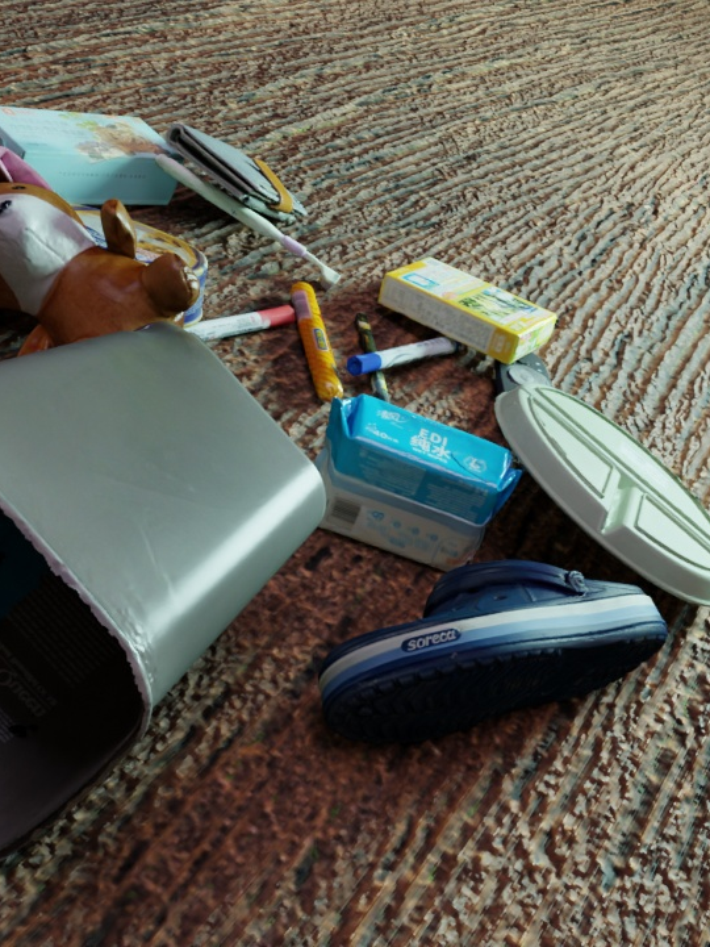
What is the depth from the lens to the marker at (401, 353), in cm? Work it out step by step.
Edge pixels: (346, 368), (456, 344)
Actual span across the view ≈ 9.5 cm
Span in pixels = √((456 − 346)² + (368 − 344)²) = 113 px
Focal length ≈ 1210 px
Distance = focal length × actual span ÷ span in pixels = 1210 × 9.5 ÷ 113 = 101.7 cm
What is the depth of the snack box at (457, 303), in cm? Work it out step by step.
Edge pixels: (387, 273), (543, 344)
Actual span across the view ≈ 15.4 cm
Span in pixels = √((543 − 387)² + (344 − 273)²) = 171 px
Distance = focal length × actual span ÷ span in pixels = 1210 × 15.4 ÷ 171 = 109.0 cm
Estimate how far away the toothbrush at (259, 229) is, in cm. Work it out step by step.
Edge pixels: (159, 155), (336, 283)
Actual span across the view ≈ 19.3 cm
Span in pixels = √((336 − 159)² + (283 − 155)²) = 218 px
Distance = focal length × actual span ÷ span in pixels = 1210 × 19.3 ÷ 218 = 107.1 cm
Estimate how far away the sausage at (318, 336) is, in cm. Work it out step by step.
Edge pixels: (299, 282), (332, 399)
Actual span across the view ≈ 10.1 cm
Span in pixels = √((332 − 299)² + (399 − 282)²) = 122 px
Distance = focal length × actual span ÷ span in pixels = 1210 × 10.1 ÷ 122 = 100.2 cm
